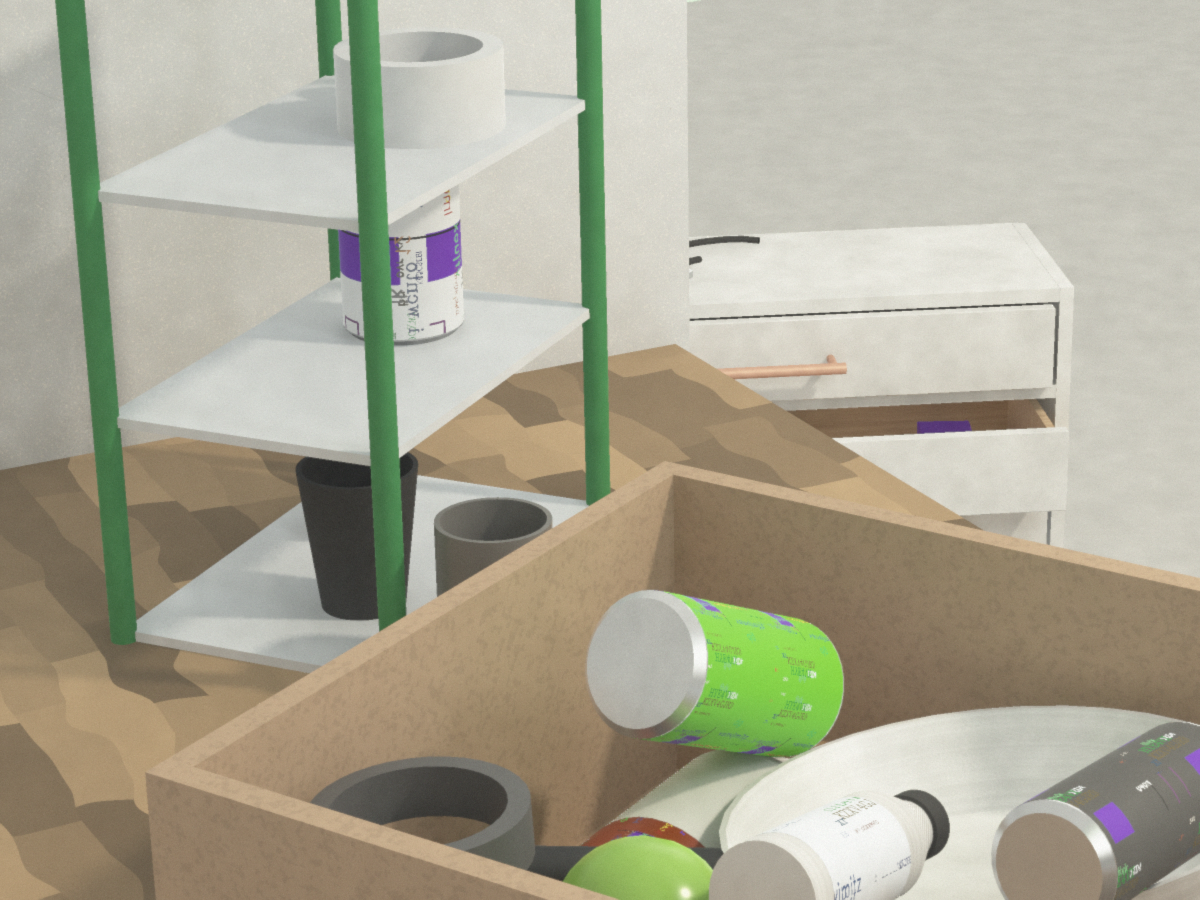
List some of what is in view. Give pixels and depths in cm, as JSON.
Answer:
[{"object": "can", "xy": [713, 675], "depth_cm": 128.5}, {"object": "cup", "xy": [349, 531], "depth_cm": 169.9}]

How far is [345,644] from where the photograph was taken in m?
1.697

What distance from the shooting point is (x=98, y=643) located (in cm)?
171.9

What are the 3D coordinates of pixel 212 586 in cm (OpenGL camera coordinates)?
(-23.4, -8.2, -177.8)

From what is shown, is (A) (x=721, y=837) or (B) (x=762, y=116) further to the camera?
(B) (x=762, y=116)

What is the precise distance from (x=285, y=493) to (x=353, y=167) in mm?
340

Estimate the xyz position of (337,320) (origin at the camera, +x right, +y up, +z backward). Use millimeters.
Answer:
(-163, 80, -1823)

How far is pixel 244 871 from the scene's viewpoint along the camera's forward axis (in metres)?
1.185

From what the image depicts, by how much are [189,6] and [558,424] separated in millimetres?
380

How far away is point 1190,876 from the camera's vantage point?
118.5 cm

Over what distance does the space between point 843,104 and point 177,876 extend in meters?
4.376

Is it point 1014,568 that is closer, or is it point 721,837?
point 721,837

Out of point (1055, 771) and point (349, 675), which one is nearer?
point (349, 675)

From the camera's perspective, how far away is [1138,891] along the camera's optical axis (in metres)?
1.144

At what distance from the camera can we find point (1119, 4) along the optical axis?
6185 millimetres

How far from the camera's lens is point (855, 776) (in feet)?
4.520

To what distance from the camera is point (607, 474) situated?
1.878 m

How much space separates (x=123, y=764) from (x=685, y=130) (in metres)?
0.761
